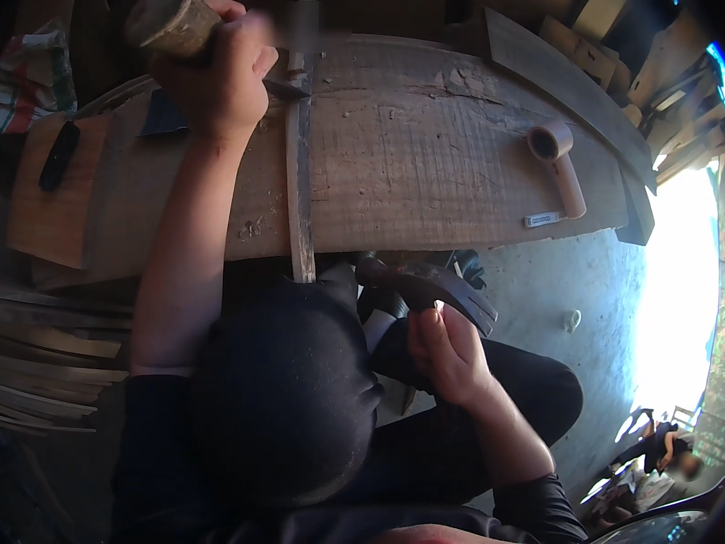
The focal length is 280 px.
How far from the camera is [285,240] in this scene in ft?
1.019

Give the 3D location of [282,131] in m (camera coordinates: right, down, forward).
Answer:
(-0.095, -0.170, 0.297)

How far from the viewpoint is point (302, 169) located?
29.6 centimetres

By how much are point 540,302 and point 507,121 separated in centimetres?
61.9

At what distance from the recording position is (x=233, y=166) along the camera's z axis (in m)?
0.181

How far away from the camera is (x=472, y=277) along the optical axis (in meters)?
0.687

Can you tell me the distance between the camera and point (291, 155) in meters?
0.290

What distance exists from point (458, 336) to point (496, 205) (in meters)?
0.213

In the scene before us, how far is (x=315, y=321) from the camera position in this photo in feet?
0.589

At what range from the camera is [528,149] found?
0.357 m

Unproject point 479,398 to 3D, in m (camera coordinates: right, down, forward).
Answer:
(0.119, 0.125, 0.242)

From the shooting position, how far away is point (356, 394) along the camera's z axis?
6.56 inches

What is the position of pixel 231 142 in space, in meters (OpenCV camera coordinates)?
(-0.088, -0.089, 0.161)

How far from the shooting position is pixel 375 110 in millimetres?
316

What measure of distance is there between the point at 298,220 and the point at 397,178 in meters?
0.131

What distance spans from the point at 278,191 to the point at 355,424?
0.844 feet

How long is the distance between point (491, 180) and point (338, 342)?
12.39 inches
